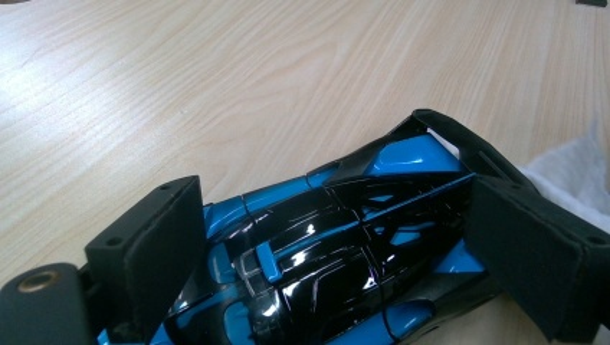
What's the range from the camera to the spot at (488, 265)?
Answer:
approximately 8.3 centimetres
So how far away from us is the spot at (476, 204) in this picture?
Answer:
approximately 8.2 centimetres
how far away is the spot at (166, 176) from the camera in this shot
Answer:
approximately 14.6 centimetres
